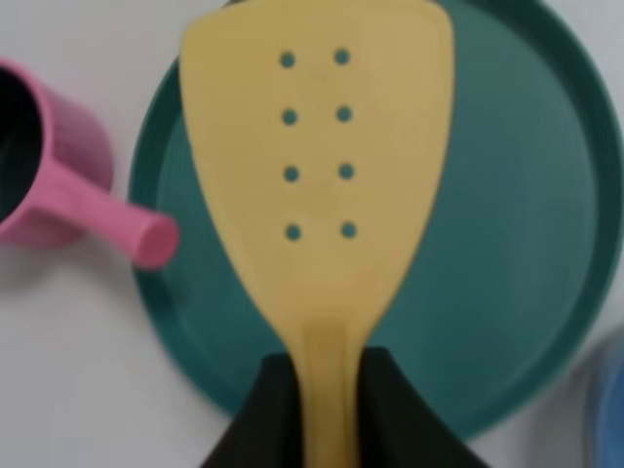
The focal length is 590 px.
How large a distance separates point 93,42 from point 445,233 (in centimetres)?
25.3

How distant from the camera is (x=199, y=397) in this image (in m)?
0.31

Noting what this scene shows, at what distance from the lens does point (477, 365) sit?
0.27 m

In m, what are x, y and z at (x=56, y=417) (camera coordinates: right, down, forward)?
(-0.147, 0.101, 0.336)

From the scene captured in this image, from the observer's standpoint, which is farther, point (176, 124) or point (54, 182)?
point (176, 124)

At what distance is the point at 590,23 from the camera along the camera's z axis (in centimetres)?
29.1

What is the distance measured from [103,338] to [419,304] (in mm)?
177

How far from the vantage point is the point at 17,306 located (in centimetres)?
35.3

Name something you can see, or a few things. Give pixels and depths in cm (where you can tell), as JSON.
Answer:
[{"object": "spatula", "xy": [317, 166]}, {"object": "green plate", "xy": [507, 245], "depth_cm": 28.0}]

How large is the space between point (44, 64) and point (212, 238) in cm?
17.9

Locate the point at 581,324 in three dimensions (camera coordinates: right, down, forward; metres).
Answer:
(0.115, 0.038, 0.261)

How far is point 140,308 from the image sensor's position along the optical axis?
0.33 metres

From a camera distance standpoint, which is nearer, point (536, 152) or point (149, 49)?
point (536, 152)

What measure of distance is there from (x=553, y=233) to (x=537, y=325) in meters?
0.04

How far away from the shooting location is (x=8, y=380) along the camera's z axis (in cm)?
34.8

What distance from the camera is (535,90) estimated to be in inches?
11.34

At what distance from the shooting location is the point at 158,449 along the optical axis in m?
0.32
